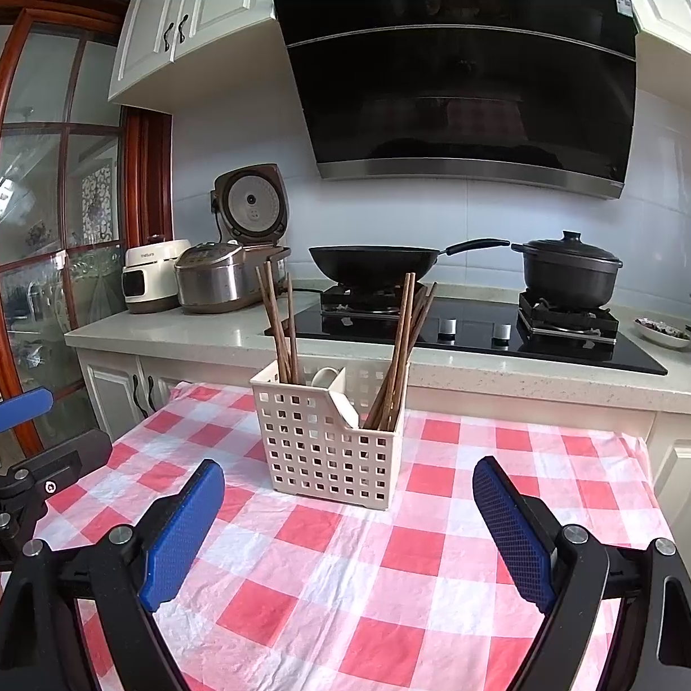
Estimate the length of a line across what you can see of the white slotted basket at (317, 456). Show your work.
Actual size ≈ 16.0 cm
Edge pixels: (320, 497), (330, 358)
Size in the image = √((330 − 320)² + (497 − 358)²) = 139 px
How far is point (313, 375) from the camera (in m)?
0.41
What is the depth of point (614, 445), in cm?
42.7
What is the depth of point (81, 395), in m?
1.07
